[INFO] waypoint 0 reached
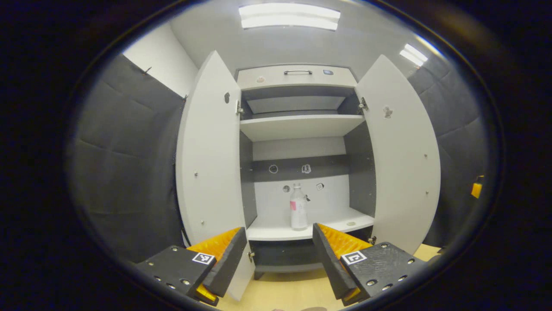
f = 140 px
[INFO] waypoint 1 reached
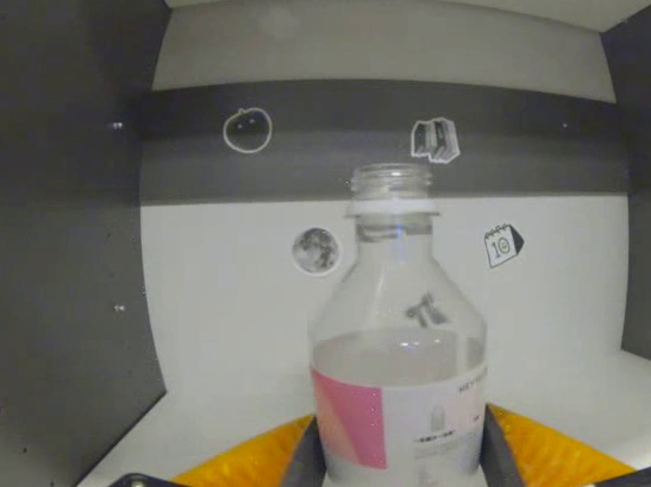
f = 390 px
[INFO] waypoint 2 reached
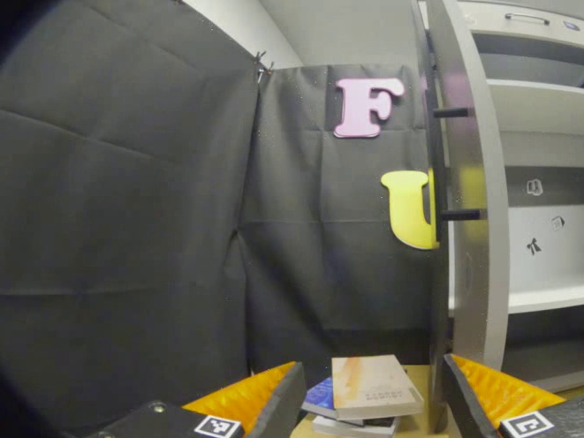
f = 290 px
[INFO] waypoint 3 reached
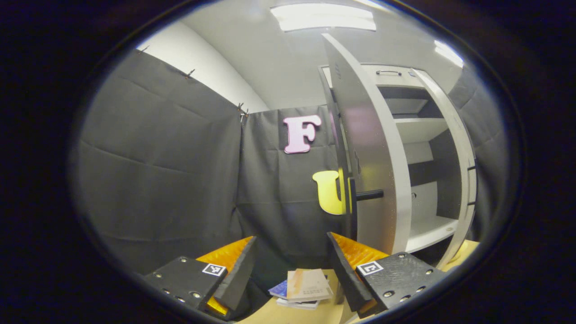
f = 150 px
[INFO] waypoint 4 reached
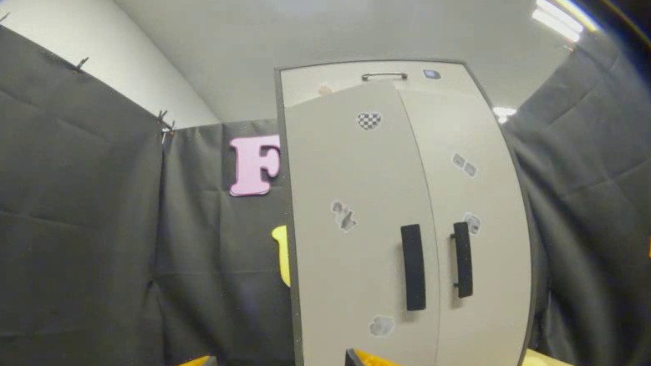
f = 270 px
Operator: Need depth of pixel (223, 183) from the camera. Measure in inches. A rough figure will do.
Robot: approximately 34 in
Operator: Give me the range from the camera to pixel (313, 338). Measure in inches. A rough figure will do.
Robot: approximately 15 in
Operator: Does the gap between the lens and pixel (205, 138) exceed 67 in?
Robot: no
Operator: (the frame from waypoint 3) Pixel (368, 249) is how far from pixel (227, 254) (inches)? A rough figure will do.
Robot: approximately 5 in
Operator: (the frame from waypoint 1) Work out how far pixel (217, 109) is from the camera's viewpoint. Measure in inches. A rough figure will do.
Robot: approximately 12 in
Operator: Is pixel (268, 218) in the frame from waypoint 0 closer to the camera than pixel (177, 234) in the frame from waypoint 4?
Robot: yes
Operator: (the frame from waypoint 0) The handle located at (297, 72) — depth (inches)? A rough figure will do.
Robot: approximately 19 in
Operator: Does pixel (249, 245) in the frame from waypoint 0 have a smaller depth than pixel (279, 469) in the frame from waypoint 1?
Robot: no
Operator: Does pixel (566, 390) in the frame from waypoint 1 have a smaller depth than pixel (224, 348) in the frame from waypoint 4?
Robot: yes
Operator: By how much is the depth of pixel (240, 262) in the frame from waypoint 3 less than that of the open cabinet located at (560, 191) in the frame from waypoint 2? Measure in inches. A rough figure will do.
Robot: 16 in
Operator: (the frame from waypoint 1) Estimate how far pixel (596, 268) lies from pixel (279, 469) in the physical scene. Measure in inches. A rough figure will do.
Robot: approximately 15 in
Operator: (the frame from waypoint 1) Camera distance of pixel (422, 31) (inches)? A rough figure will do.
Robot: approximately 12 in
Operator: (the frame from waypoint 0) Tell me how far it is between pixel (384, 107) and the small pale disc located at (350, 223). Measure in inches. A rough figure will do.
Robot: approximately 19 in
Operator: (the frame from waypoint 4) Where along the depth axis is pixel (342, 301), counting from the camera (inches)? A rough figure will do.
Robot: approximately 15 in
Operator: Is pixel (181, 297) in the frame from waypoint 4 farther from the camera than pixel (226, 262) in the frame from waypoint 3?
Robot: yes
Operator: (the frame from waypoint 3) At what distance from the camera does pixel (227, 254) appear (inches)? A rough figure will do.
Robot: approximately 3 in
